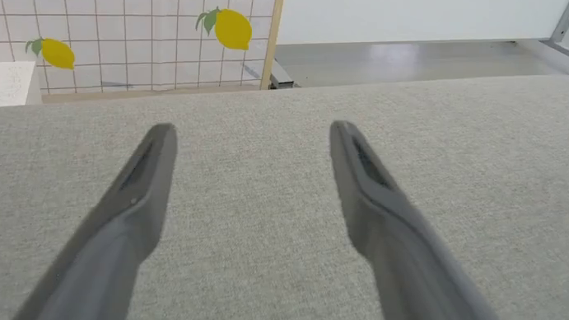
Could you estimate how far point (25, 164) is from the camera in inches? Return JSON.
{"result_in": 8.6}
quick check: point (502, 263) or point (568, 165) closer to cam? Return JSON.
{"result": "point (502, 263)"}
How far off is point (286, 134) from point (502, 263) in inches? Return JSON.
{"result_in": 5.7}
Of point (347, 271) and point (468, 71), which one is farther from the camera? Return JSON.
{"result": "point (468, 71)"}
What's nearer the camera in this picture, point (286, 134) or point (368, 5)? Return JSON.
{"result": "point (286, 134)"}
Work out how far point (25, 164) is from point (468, 71). Answer in inches. Return JSON.
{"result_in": 54.3}
How far apart, point to point, are point (347, 271) and point (368, 5) in inches? Return JSON.
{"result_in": 41.1}
